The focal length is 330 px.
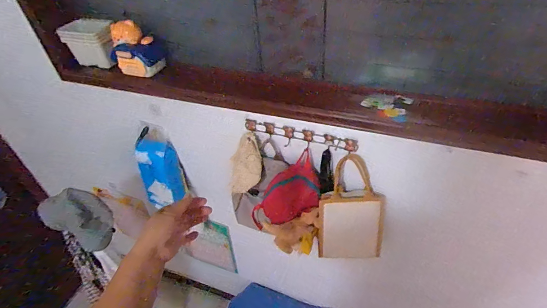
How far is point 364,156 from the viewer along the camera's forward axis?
119.1 centimetres

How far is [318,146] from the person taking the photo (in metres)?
1.196

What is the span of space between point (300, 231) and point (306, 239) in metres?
0.124

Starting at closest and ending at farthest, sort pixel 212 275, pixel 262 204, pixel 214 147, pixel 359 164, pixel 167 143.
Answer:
1. pixel 359 164
2. pixel 262 204
3. pixel 167 143
4. pixel 214 147
5. pixel 212 275

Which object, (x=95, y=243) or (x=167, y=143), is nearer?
(x=95, y=243)

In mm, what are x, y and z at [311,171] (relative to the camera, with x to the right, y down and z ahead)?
(144, 67, 1252)

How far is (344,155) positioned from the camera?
1.184 m

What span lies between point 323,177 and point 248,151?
318 millimetres

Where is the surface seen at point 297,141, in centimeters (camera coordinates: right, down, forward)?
(9.0, -4.8, 122.9)

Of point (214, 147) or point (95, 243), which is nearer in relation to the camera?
point (95, 243)

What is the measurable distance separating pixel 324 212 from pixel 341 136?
324 mm

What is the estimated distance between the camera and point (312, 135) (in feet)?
3.911

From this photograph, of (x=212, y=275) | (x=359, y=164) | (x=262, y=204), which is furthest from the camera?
(x=212, y=275)

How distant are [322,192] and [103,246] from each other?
0.926 m

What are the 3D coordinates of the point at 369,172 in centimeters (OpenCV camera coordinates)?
(35.7, 6.7, 122.0)

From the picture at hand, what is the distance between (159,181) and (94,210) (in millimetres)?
403

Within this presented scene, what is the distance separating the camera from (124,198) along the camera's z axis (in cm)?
167.0

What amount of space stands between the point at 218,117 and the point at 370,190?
30.98 inches

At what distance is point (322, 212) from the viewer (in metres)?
1.282

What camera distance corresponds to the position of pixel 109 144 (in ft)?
4.759

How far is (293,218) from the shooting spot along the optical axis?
4.360ft

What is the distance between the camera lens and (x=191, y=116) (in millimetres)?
1523

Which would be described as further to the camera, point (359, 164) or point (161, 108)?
point (161, 108)
